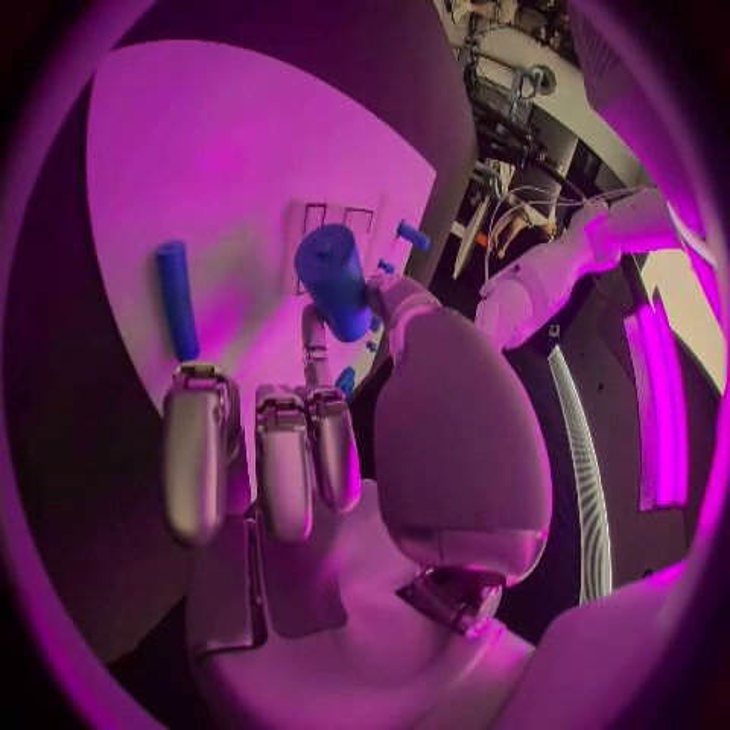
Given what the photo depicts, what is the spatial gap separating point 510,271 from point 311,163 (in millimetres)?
377

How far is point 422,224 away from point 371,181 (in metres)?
0.203

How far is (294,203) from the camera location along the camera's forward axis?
11.4cm

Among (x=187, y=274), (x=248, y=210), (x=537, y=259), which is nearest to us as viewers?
(x=187, y=274)

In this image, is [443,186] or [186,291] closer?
[186,291]

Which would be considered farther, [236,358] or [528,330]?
[528,330]

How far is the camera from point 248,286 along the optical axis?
0.385 feet

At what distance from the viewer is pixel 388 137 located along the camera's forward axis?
146mm

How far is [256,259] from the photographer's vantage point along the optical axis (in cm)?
11.2

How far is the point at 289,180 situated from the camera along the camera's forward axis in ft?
0.333

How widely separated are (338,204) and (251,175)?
79 millimetres

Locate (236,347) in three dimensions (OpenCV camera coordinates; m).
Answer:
(-0.089, -0.009, 0.130)

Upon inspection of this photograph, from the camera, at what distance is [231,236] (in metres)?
0.091

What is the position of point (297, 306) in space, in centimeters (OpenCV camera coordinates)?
(-5.5, -3.9, 16.8)

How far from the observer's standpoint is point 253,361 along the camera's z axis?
0.497 ft

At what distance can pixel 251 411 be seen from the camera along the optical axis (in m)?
0.173

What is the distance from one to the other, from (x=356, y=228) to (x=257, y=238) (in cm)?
8.5

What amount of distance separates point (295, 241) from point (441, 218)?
43.1 cm

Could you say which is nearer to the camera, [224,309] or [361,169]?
[224,309]

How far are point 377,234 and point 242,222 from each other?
160 mm

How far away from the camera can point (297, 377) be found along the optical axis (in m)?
0.218

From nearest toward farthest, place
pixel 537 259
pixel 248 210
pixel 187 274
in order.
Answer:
pixel 187 274 → pixel 248 210 → pixel 537 259

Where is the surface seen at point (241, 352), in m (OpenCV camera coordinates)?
(-0.089, -0.006, 0.136)
